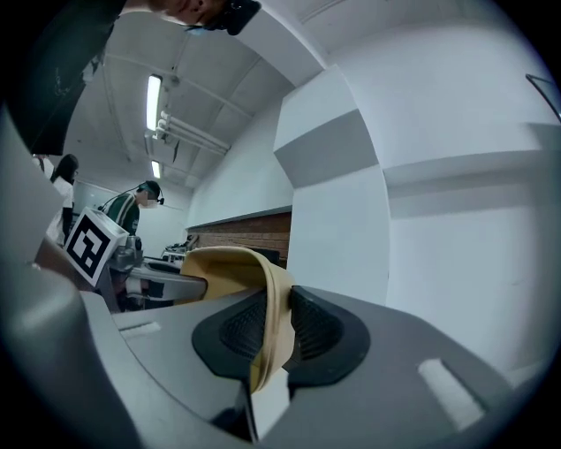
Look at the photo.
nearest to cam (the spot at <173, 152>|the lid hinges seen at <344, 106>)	lid hinges not visible
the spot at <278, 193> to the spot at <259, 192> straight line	9.8 in
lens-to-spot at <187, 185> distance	176.2 in
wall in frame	yes
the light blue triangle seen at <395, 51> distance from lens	not in frame
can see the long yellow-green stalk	no
